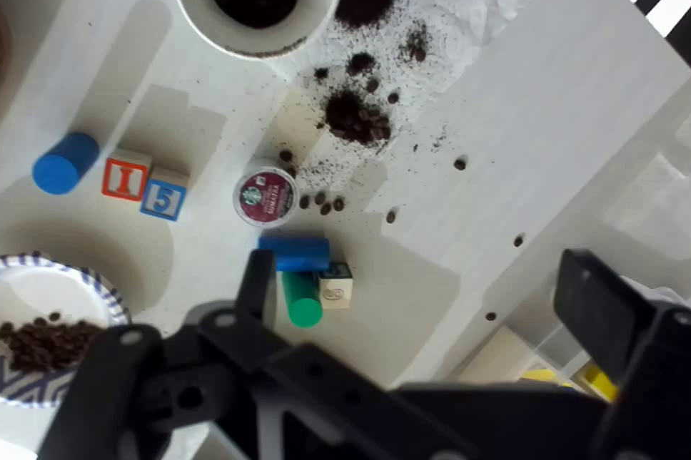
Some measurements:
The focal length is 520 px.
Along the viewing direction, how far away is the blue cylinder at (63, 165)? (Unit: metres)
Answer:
0.35 metres
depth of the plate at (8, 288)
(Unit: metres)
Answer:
0.44 metres
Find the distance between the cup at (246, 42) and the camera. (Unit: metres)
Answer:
0.31 metres
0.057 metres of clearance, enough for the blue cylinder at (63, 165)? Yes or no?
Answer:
yes
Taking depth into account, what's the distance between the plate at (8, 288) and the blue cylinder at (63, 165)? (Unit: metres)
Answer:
0.16 metres
